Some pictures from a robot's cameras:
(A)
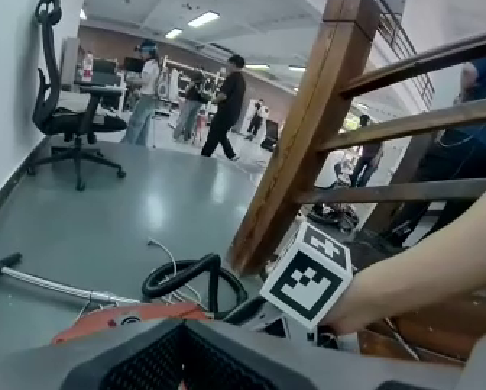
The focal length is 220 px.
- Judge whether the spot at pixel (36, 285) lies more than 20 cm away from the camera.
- Yes
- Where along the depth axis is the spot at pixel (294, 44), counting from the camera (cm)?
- Looking through the camera, the spot at pixel (294, 44) is about 428.5 cm away.
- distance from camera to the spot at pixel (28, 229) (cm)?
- The depth of the spot at pixel (28, 229) is 68.1 cm.
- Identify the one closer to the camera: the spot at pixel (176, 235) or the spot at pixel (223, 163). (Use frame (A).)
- Between the spot at pixel (176, 235) and the spot at pixel (223, 163), the one more in the foreground is the spot at pixel (176, 235).
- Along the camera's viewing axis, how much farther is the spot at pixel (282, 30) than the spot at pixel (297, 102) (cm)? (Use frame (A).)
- The depth gap between the spot at pixel (297, 102) and the farther spot at pixel (282, 30) is 300.9 cm.
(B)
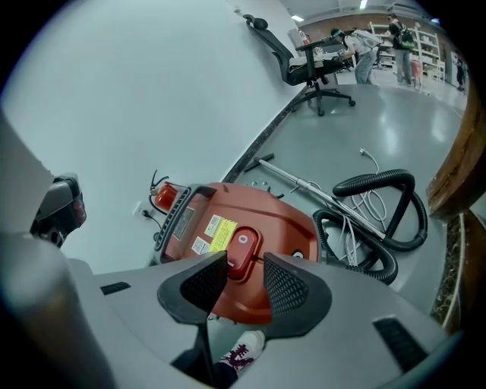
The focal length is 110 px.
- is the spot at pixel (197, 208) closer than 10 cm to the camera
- No
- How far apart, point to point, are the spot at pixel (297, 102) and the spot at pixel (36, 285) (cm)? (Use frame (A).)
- A straight line from the spot at pixel (297, 102) to the spot at pixel (36, 285) would be 115.9 cm long.
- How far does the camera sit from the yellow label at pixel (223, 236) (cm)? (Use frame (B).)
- In camera coordinates, the yellow label at pixel (223, 236) has a depth of 13.7 cm.
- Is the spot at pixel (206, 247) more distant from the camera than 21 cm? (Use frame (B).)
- No
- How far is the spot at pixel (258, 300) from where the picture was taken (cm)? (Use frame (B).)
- The scene depth at the spot at pixel (258, 300) is 8.5 cm.
